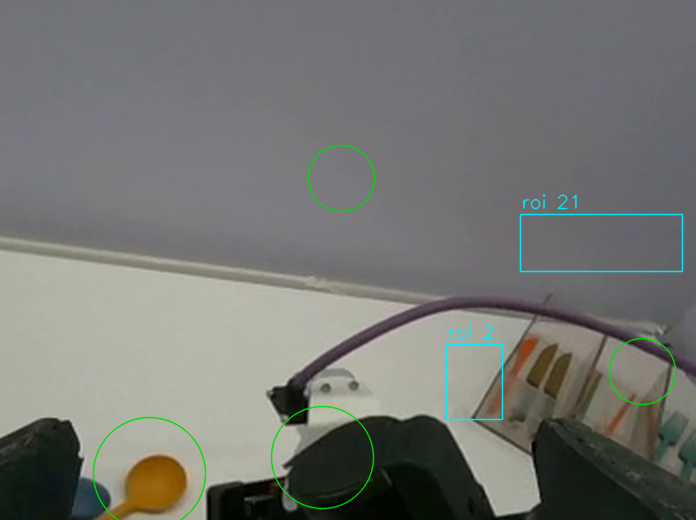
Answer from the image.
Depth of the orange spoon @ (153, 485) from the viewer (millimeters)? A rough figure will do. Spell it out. Five hundred fifty-nine millimetres
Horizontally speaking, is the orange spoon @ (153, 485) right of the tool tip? No
